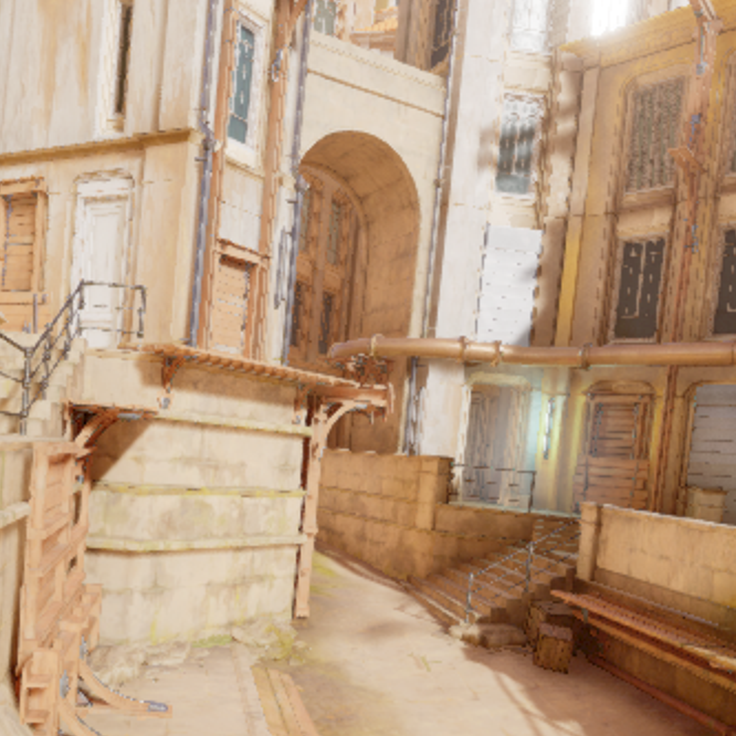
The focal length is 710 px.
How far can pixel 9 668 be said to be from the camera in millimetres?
6617

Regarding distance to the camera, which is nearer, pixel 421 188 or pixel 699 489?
pixel 699 489

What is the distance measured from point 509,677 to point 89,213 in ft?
41.1

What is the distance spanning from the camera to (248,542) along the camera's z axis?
1259cm

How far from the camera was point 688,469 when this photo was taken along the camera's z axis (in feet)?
61.9

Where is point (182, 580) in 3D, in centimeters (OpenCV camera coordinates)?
(-321, 367, 1148)

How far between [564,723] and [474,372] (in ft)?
35.5

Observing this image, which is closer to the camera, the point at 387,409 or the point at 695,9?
the point at 387,409

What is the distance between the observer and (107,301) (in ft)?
48.6

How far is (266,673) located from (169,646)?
1.73 meters

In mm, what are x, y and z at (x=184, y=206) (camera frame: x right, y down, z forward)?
(-3730, -3127, 14256)

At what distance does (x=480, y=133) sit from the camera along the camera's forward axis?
68.6 ft

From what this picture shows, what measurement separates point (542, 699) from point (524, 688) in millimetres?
405

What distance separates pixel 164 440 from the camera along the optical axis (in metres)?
11.4

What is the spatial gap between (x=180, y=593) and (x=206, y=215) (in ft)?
24.4

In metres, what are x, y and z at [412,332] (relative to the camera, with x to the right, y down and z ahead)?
(1.02, -0.81, 20.22)

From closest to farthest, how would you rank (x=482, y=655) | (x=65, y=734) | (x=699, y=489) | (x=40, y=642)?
(x=40, y=642), (x=65, y=734), (x=482, y=655), (x=699, y=489)

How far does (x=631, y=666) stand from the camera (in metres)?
12.5

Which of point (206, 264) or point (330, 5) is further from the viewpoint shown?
point (330, 5)

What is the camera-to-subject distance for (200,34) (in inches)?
587

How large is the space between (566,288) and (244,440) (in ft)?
37.8

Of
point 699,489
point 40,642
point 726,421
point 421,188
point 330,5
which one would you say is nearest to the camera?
point 40,642

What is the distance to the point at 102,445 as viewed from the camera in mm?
10886
